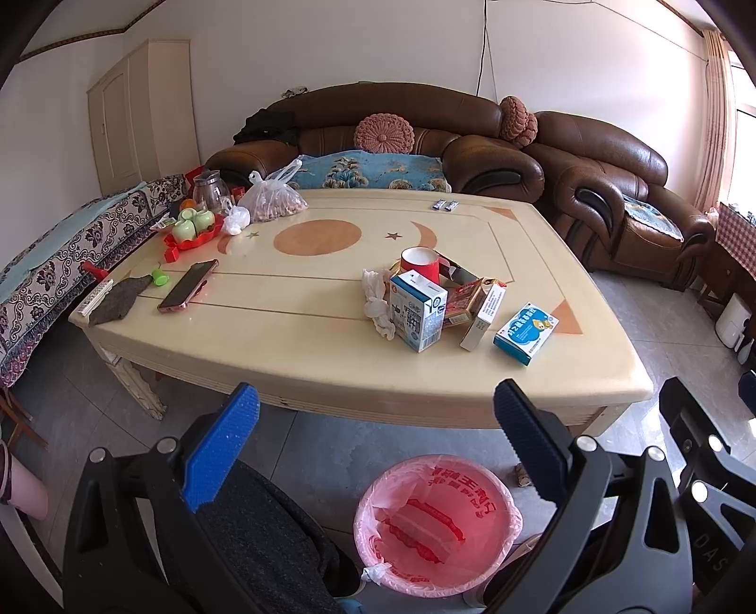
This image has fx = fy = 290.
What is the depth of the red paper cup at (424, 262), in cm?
40.3
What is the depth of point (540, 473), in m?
0.068
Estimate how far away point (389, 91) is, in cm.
153.2
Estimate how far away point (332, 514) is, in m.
0.567
